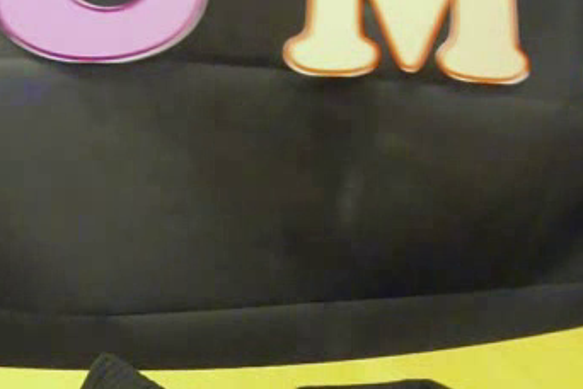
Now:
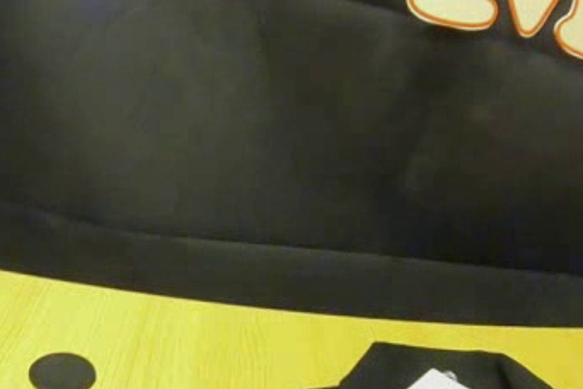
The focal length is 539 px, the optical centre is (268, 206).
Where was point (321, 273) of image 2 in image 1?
[255, 326]
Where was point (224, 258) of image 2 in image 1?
[159, 324]
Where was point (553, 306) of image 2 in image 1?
[489, 321]
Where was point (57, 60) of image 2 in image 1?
out of view
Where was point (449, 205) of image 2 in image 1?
[365, 243]
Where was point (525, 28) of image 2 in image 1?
[408, 62]
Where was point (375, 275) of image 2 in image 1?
[307, 323]
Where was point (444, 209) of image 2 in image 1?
[361, 247]
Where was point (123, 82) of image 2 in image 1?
[34, 171]
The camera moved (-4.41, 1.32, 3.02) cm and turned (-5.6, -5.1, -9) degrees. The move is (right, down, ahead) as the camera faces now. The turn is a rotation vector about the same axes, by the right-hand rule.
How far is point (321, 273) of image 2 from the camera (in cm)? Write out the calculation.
Match in image 1: (255, 326)
Lens distortion: too large to triangulate
Depth ≈ 67.7 cm
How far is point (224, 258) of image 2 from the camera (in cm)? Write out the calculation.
Match in image 1: (159, 324)
Lens distortion: too large to triangulate
Depth ≈ 66.0 cm
